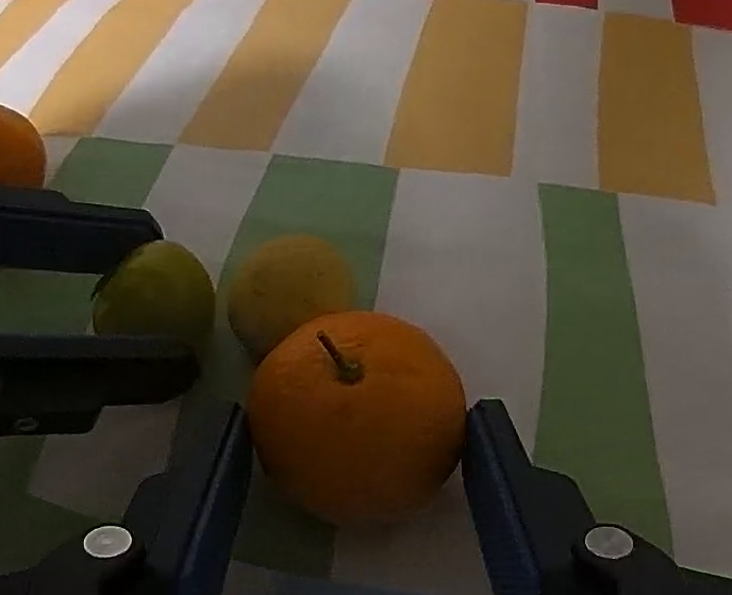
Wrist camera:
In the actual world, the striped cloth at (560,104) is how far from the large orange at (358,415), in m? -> The striped cloth at (560,104) and the large orange at (358,415) sit about 0.142 m from each other.
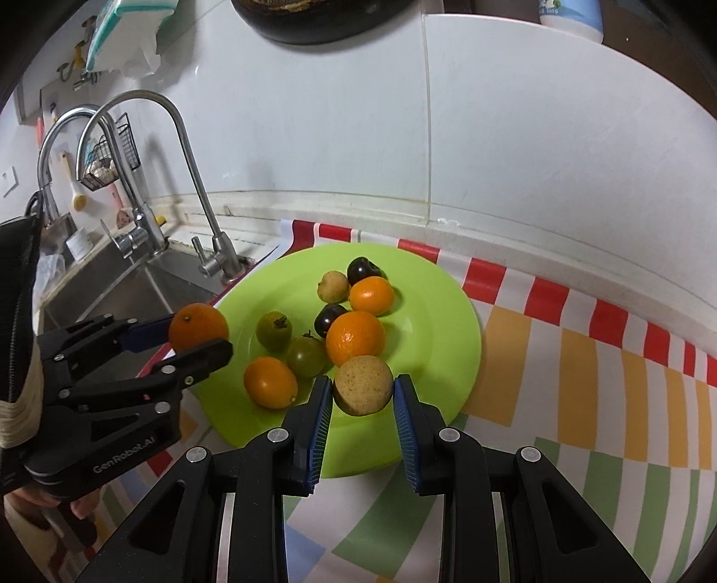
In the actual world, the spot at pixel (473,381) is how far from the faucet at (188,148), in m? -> The spot at pixel (473,381) and the faucet at (188,148) sit about 0.328 m from each other.
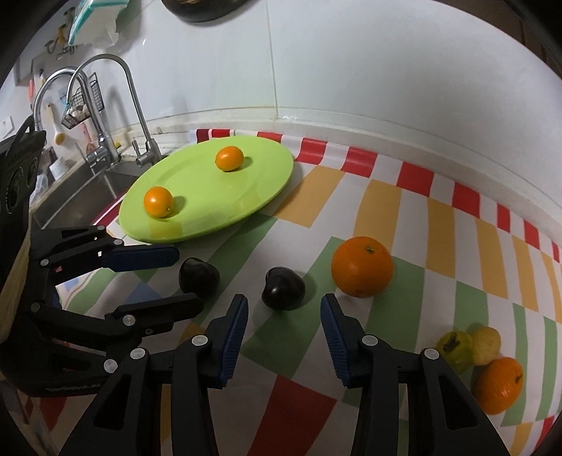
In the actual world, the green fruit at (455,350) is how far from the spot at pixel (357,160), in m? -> The green fruit at (455,350) and the spot at pixel (357,160) sit about 0.234 m from each other.
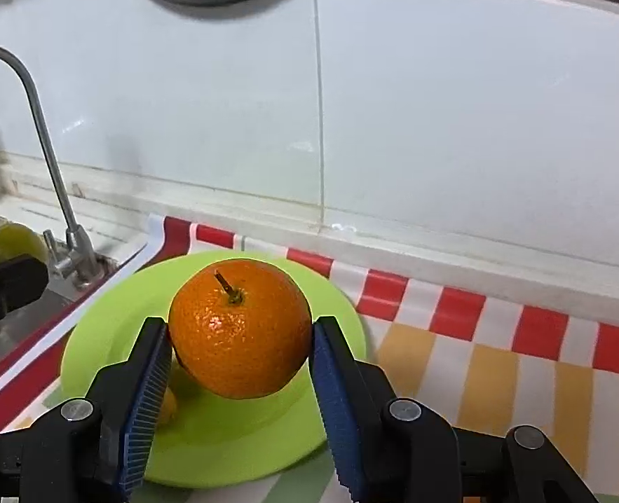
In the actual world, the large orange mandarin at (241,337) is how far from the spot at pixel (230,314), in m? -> The large orange mandarin at (241,337) and the spot at pixel (230,314) sit about 0.007 m from each other.
